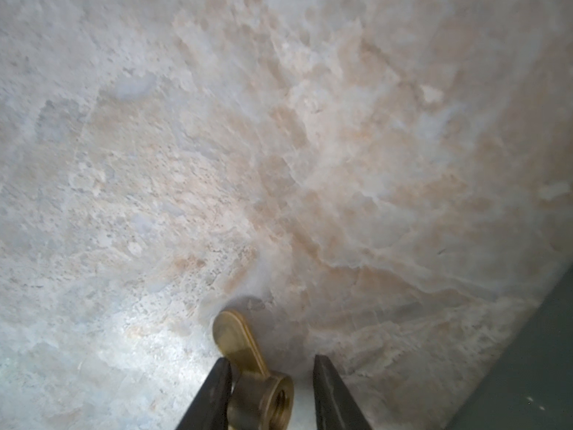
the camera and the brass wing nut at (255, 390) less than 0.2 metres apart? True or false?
True.
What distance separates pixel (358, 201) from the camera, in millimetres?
Somewhere near 97 millimetres.
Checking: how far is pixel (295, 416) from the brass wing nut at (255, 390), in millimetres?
It comes to 28 millimetres.
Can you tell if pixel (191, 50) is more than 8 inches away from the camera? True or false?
False.
